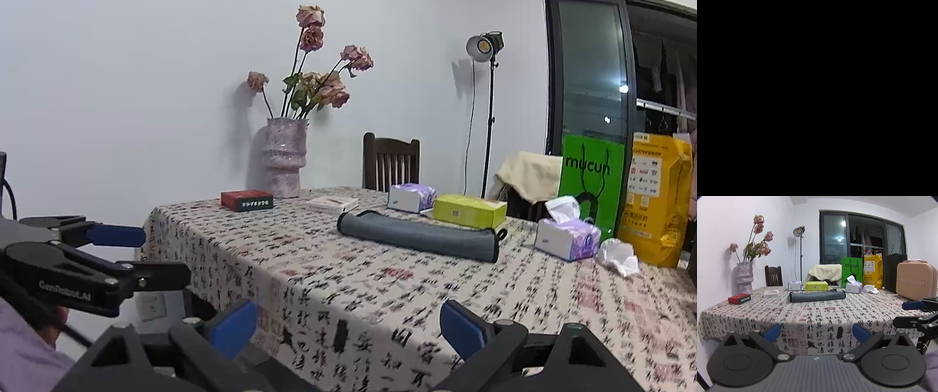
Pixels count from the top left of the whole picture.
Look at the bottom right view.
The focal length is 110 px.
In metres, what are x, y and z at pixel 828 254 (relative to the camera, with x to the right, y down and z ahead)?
(0.259, -0.921, 2.359)

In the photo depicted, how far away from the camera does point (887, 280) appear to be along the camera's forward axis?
87.2cm

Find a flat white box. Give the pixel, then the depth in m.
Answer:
(771, 293), 0.647 m

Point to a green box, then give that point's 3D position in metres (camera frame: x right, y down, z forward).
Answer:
(816,286), at (0.001, -0.075, 0.822)

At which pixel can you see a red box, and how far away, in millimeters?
(739, 299), 483 millimeters

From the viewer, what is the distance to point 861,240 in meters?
3.124

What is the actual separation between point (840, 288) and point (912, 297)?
59.9 cm

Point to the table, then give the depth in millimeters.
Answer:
(832, 315), 382 millimeters

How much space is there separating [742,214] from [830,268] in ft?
4.745

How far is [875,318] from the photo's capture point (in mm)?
336

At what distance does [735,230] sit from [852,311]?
94.3 cm

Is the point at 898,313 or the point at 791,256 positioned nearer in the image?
the point at 898,313

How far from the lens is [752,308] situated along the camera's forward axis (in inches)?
17.06

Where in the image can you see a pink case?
(916, 282)

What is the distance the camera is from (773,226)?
4.031 ft

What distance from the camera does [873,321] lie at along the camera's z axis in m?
0.320

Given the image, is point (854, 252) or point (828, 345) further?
point (854, 252)

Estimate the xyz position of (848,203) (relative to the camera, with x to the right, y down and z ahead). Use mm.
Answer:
(757, -2203, 1920)

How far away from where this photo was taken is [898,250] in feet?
7.123

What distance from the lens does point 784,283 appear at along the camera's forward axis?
5.720ft

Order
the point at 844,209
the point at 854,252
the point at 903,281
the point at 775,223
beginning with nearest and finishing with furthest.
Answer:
the point at 903,281 < the point at 775,223 < the point at 844,209 < the point at 854,252

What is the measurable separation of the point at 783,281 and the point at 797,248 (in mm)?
773

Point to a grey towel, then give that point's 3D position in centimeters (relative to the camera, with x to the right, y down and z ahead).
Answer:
[816, 297], at (0.1, 0.3, 55.4)
